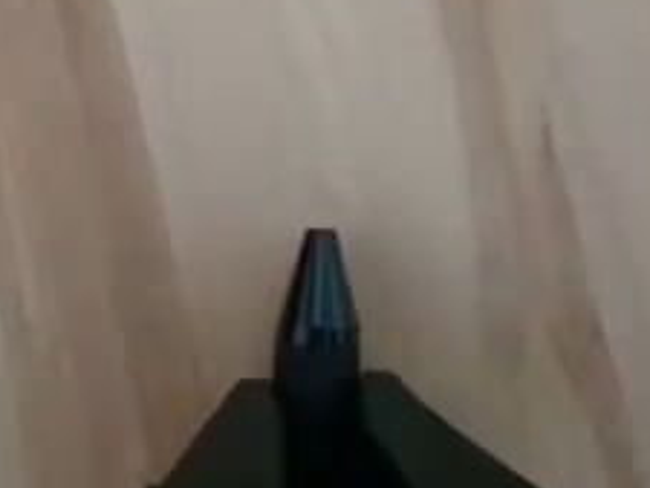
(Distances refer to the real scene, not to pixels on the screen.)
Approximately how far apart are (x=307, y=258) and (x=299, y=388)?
14mm

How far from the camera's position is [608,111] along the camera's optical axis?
4.30 inches

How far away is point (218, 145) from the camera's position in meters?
0.107

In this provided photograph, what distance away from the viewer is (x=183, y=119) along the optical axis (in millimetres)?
107

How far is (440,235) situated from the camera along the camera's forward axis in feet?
0.353

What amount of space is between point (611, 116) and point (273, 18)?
4.0 cm

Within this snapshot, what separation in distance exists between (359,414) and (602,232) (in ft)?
0.118

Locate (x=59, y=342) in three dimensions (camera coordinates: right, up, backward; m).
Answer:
(-0.031, -0.011, -0.105)

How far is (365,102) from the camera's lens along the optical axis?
0.355 feet

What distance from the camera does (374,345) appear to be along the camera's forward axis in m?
0.106

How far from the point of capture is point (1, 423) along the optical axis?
10.4cm

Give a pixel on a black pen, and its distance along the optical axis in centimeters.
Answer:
[316,310], 9.9 centimeters

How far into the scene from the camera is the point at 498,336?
0.107m

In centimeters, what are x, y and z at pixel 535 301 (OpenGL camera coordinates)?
(2.3, -0.6, -10.7)
